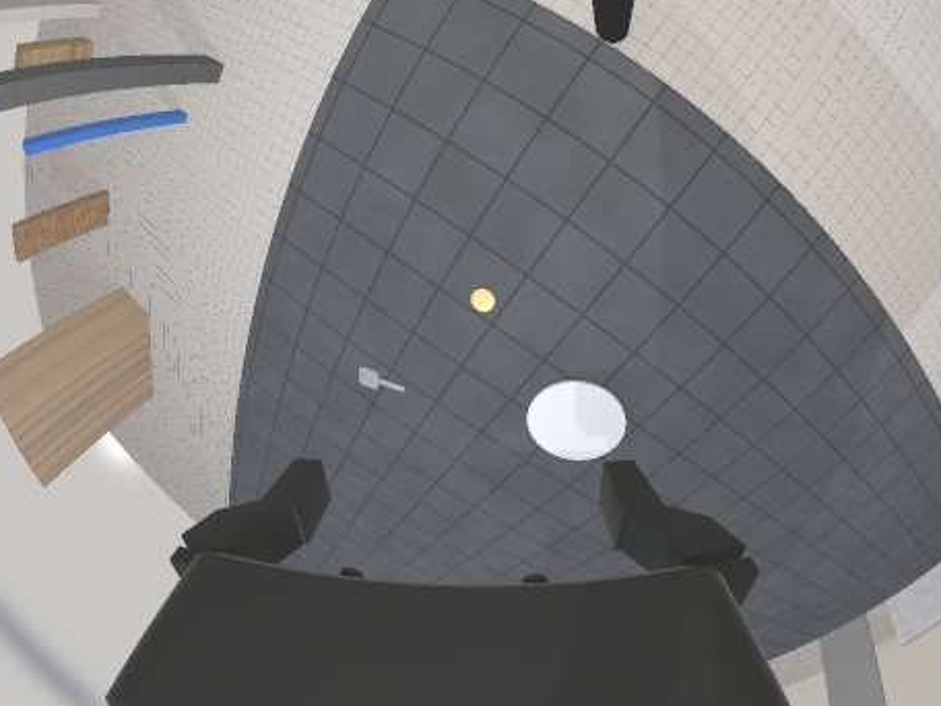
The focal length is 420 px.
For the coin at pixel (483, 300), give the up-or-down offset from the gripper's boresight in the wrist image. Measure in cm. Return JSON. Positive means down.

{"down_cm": -0.3}

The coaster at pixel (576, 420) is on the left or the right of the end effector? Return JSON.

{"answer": "right"}

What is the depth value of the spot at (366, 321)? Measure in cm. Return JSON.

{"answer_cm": 38.6}

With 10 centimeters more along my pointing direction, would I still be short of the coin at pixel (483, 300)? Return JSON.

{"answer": true}

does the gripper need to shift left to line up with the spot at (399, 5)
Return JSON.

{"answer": true}

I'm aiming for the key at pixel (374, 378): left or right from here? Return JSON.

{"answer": "left"}

